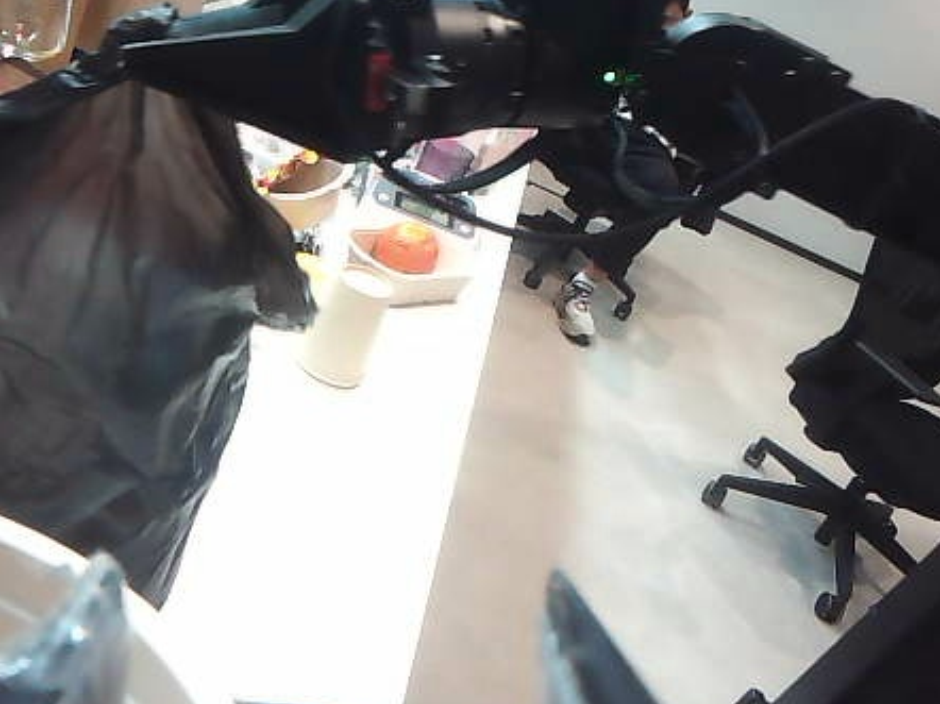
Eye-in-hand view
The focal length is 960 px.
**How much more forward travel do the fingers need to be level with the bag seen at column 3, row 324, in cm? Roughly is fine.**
24 centimeters.

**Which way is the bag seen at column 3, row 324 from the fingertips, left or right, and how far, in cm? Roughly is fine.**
16 centimeters to the left.

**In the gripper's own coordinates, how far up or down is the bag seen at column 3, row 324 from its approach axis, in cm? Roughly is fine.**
14 centimeters down.

